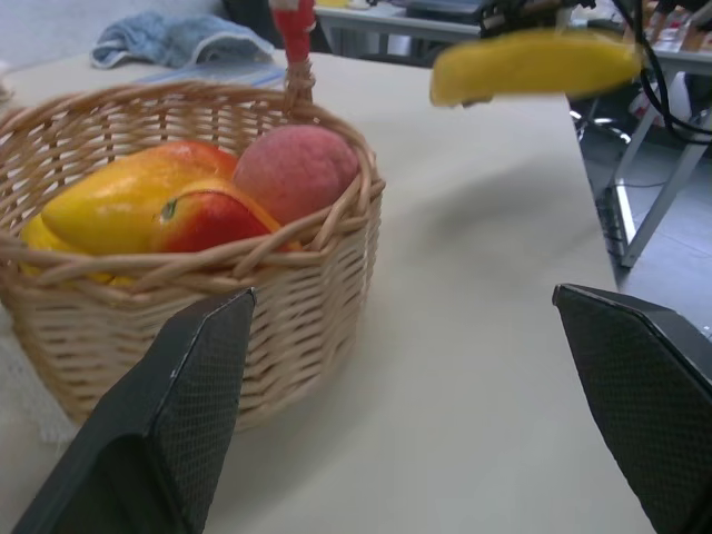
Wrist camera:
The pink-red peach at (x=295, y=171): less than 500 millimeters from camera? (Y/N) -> Y
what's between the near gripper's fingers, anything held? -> Nothing is held between the fingers.
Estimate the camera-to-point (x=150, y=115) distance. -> Roughly 285 millimeters
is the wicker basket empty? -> No, there are several fruits in it.
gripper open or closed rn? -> Open
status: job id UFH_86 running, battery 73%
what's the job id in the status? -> UFH_86
